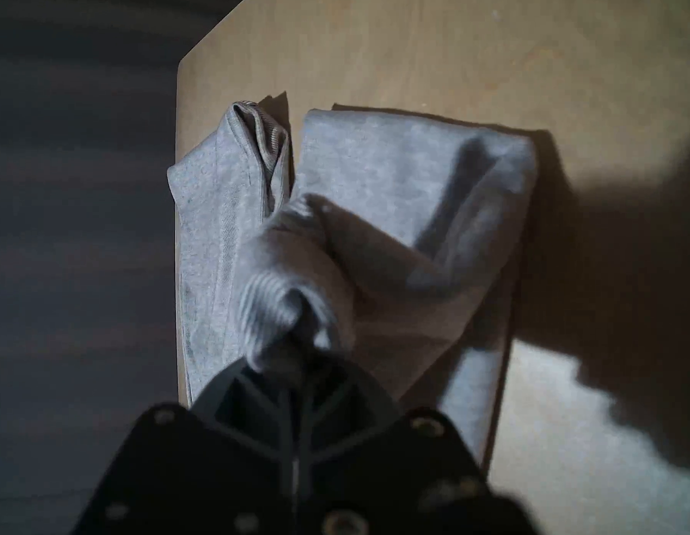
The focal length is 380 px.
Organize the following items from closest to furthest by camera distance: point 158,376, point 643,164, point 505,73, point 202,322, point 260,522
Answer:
point 260,522, point 643,164, point 505,73, point 202,322, point 158,376

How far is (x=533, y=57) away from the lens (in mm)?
109

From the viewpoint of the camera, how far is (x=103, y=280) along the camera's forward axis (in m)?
0.876

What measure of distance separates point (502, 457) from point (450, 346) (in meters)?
0.043

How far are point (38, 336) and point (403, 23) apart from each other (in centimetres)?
106.8

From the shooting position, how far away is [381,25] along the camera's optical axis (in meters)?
0.158

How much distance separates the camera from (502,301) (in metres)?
0.125

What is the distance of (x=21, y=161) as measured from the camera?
0.702m

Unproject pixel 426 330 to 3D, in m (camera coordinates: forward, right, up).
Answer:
(0.122, 0.026, -0.020)

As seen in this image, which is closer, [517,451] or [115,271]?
[517,451]

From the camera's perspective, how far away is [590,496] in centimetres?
10.6

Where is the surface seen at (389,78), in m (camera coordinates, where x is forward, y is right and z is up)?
(0.158, 0.021, 0.083)

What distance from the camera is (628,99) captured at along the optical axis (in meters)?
0.091

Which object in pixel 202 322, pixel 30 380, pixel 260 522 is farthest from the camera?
pixel 30 380

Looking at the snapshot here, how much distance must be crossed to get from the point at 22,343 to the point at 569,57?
1.134 m

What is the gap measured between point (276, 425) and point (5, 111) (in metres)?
1.021

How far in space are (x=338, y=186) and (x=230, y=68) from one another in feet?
0.695

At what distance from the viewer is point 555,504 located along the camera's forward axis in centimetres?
11.6

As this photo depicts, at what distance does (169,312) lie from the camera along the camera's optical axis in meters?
1.004

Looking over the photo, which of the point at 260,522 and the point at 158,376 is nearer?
the point at 260,522

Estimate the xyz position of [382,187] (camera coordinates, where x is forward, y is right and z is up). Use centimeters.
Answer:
(15.3, 1.6, 3.3)

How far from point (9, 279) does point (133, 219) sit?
1.101ft
